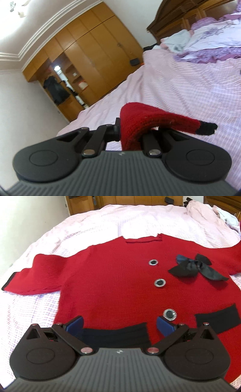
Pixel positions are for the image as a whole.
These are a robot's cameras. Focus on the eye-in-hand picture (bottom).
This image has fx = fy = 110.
Prompt: So how far is the black bow at (196, 266) from the pink textured cover at (105, 223)? Round it. Tell me briefly.
Response: Estimated: 20 inches.

Prompt: What distance is the small red knit cardigan at (114, 280) from the camera at? Round it. Tell me briefly.
Response: Roughly 10 inches from the viewpoint.

Prompt: How far apart are the small red knit cardigan at (114, 280) and the black pocket at (114, 336) in real space, point to point? Round it. Tell me briefly.
Response: Roughly 5 inches.

Prompt: Distance from camera: which is greater, the pink textured cover at (105, 223) or the black pocket at (114, 336)? Tell me briefly.
Response: The pink textured cover.

